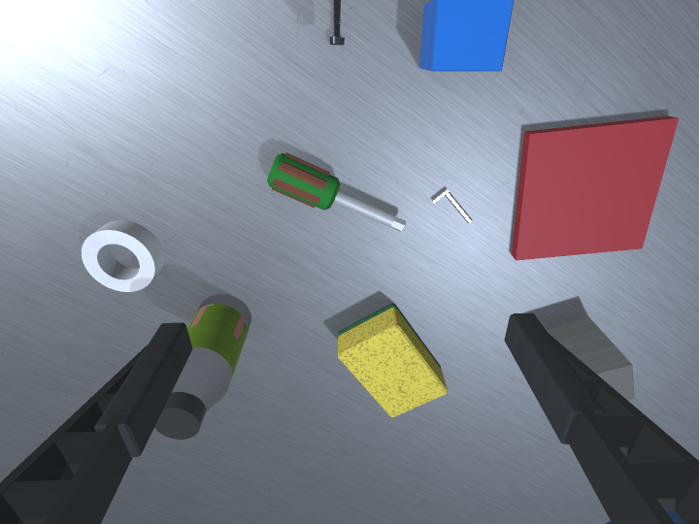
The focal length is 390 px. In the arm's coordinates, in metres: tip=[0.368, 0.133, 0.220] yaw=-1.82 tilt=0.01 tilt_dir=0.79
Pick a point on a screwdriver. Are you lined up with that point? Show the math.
Screwdriver: at (320, 189)
Spot straight below the gripper: (347, 169)
Offset right in the image ≈ -0.018 m
Offset up in the image ≈ -0.007 m
Image right, in the arm's axes = (cos(yaw), sin(yaw)) = (cos(-1.82), sin(-1.82)) = (-0.247, -0.969)
Image up, in the arm's axes = (-sin(yaw), cos(yaw)) = (0.969, -0.247)
Move = offset right * image right + offset up * image up = -0.018 * (-0.247, -0.969) + (-0.007) * (0.969, -0.247) = (-0.002, 0.019) m
Goal = tip + move = (0.368, 0.133) + (-0.002, 0.019) = (0.366, 0.152) m
Distance to move = sqrt((-0.002)^2 + 0.019^2) = 0.019 m
Lined up (within 0.02 m)? 0.019 < 0.02, so yes
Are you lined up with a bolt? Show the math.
Bolt: at (337, 22)
Spot straight below the gripper: (347, 169)
Offset right in the image ≈ -0.004 m
Offset up in the image ≈ 0.093 m
Image right, in the arm's axes = (cos(yaw), sin(yaw)) = (cos(-1.82), sin(-1.82)) = (-0.247, -0.969)
Image up, in the arm's axes = (-sin(yaw), cos(yaw)) = (0.969, -0.247)
Move = offset right * image right + offset up * image up = -0.004 * (-0.247, -0.969) + 0.093 * (0.969, -0.247) = (0.091, -0.019) m
Goal = tip + move = (0.368, 0.133) + (0.091, -0.019) = (0.459, 0.114) m
Distance to move = sqrt(0.091^2 + (-0.019)^2) = 0.093 m
Lined up (within 0.02 m)? 0.093 >= 0.02, so no
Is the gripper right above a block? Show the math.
Block: at (465, 35)
Spot straight below the gripper: (347, 169)
Offset right in the image ≈ 0.066 m
Offset up in the image ≈ 0.084 m
Image right, in the arm's axes = (cos(yaw), sin(yaw)) = (cos(-1.82), sin(-1.82)) = (-0.247, -0.969)
Image up, in the arm's axes = (-sin(yaw), cos(yaw)) = (0.969, -0.247)
Move = offset right * image right + offset up * image up = 0.066 * (-0.247, -0.969) + 0.084 * (0.969, -0.247) = (0.065, -0.085) m
Goal = tip + move = (0.368, 0.133) + (0.065, -0.085) = (0.433, 0.048) m
Distance to move = sqrt(0.065^2 + (-0.085)^2) = 0.107 m
Lined up (within 0.02 m)? 0.107 >= 0.02, so no
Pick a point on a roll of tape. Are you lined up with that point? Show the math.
Roll of tape: at (114, 269)
Spot straight below the gripper: (347, 169)
Offset right in the image ≈ -0.191 m
Offset up in the image ≈ -0.076 m
Image right, in the arm's axes = (cos(yaw), sin(yaw)) = (cos(-1.82), sin(-1.82)) = (-0.247, -0.969)
Image up, in the arm's axes = (-sin(yaw), cos(yaw)) = (0.969, -0.247)
Move = offset right * image right + offset up * image up = -0.191 * (-0.247, -0.969) + (-0.076) * (0.969, -0.247) = (-0.026, 0.204) m
Goal = tip + move = (0.368, 0.133) + (-0.026, 0.204) = (0.342, 0.337) m
Distance to move = sqrt((-0.026)^2 + 0.204^2) = 0.206 m
Lined up (within 0.02 m)? 0.206 >= 0.02, so no
